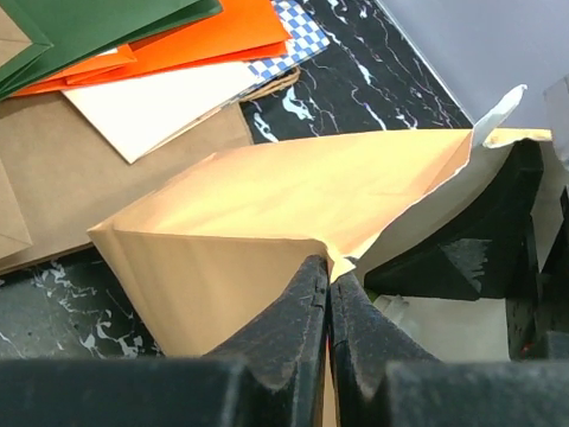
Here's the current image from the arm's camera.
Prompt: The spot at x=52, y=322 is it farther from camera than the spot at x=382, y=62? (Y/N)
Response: N.

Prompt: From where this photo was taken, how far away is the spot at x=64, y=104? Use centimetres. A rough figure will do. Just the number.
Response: 41

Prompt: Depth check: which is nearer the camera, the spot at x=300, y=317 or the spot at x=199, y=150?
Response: spot at x=300, y=317

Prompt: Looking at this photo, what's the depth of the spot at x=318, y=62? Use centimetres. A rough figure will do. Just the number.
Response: 60

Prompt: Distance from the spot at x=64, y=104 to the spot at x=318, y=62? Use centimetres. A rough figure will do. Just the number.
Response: 30

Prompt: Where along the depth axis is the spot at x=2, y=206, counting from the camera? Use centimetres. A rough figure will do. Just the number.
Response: 34

